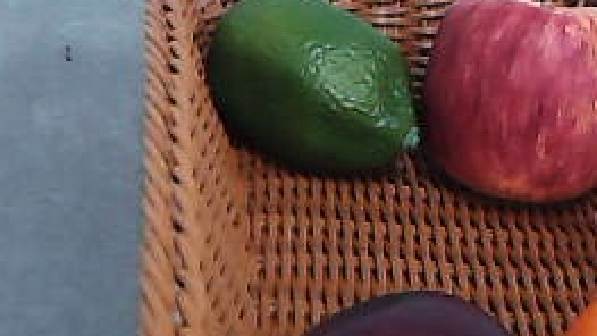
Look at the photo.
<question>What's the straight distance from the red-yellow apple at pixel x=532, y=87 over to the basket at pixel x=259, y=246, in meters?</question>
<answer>Straight line: 0.101 meters.</answer>
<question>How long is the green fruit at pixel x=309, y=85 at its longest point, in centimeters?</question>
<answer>It's about 8.0 centimeters long.</answer>
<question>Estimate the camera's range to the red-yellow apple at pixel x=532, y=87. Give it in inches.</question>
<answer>13.0 inches or so.</answer>
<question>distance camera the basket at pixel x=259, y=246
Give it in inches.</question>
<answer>13.2 inches or so.</answer>
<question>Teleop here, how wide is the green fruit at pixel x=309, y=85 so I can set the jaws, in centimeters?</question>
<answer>Around 5.7 centimeters, I'd say.</answer>
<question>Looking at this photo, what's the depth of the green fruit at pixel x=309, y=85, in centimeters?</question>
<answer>34.9 centimeters, roughly.</answer>
